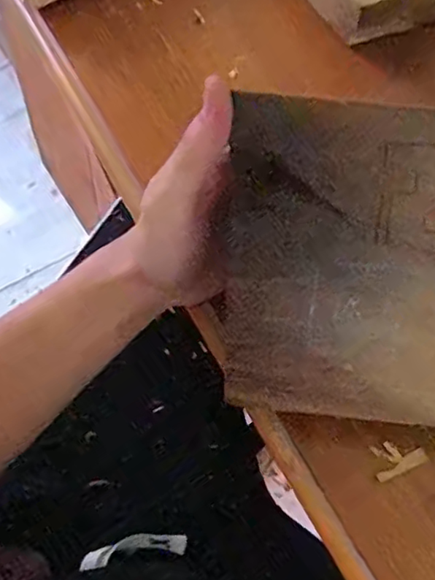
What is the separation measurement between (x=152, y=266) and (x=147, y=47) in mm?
277

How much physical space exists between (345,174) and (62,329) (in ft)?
0.574

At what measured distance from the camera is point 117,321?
32.5 cm

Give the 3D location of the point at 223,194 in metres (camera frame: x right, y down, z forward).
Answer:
(0.004, -0.041, 0.263)

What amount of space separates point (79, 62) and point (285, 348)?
13.26 inches

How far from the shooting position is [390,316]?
255mm

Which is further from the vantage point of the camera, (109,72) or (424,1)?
(109,72)

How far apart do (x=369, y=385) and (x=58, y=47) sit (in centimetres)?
36.1

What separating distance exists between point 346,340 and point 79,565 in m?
0.263

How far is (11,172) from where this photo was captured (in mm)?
1426

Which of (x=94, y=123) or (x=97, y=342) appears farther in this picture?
(x=94, y=123)

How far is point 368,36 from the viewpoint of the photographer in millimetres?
409

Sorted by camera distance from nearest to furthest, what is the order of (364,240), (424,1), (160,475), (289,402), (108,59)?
(364,240), (289,402), (424,1), (160,475), (108,59)

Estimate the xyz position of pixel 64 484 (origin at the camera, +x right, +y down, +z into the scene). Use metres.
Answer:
(-0.112, 0.146, 0.434)

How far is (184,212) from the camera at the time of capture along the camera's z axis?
273mm

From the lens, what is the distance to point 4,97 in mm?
1334

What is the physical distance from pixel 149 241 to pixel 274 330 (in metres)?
0.074

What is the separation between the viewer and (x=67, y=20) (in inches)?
18.07

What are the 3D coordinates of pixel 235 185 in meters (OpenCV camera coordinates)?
(0.009, -0.045, 0.258)

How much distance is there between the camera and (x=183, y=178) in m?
0.260

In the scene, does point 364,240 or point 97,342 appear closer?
point 364,240

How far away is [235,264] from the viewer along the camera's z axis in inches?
10.41

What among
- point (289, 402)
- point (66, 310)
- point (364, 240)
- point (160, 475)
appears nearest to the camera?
point (364, 240)
